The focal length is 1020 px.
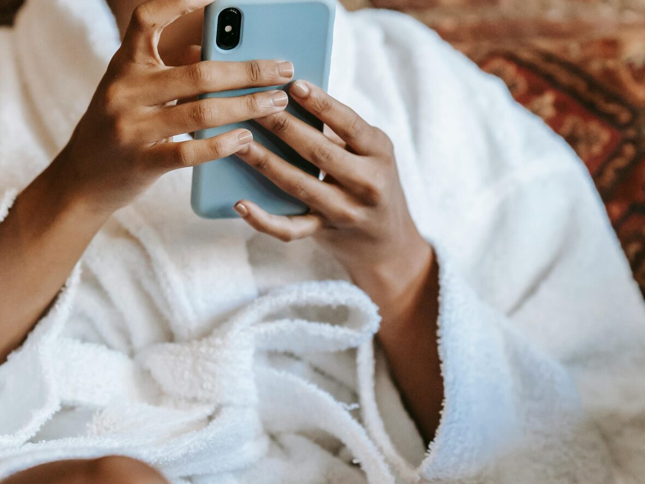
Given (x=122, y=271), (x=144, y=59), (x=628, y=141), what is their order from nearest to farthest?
(x=144, y=59) → (x=122, y=271) → (x=628, y=141)

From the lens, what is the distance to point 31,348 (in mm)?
728

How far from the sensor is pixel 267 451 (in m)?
0.81

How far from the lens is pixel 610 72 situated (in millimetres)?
992

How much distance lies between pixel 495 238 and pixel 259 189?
26cm

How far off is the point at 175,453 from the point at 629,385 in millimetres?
394

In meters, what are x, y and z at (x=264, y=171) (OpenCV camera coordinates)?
(-0.04, -0.05, 0.69)

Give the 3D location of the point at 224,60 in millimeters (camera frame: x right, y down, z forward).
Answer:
(-66, -123, 691)

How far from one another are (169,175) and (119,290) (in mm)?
103

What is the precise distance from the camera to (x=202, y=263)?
2.65 feet

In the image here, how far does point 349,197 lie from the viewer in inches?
28.6

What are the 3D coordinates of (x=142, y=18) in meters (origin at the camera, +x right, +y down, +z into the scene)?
(-0.12, -0.14, 0.65)

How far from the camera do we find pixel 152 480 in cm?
56

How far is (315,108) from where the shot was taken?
68cm

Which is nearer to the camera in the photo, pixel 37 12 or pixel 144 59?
pixel 144 59

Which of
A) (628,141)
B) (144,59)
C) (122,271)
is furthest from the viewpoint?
(628,141)

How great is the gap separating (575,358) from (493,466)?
6.1 inches

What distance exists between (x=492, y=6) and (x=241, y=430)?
25.4 inches

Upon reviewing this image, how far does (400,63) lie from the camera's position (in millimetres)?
962

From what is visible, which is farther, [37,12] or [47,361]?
[37,12]

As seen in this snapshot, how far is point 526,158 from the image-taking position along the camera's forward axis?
3.01 ft

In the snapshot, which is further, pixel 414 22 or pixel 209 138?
pixel 414 22

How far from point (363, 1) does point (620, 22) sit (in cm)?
29
